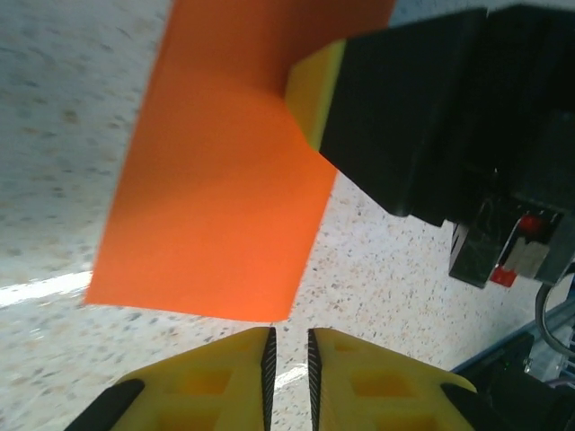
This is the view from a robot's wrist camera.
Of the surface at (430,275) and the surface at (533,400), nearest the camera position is the surface at (430,275).
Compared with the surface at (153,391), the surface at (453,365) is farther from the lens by 27.5 centimetres.
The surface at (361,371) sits 7.0 centimetres from the camera.
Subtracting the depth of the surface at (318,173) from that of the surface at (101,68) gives -6.3 centimetres.
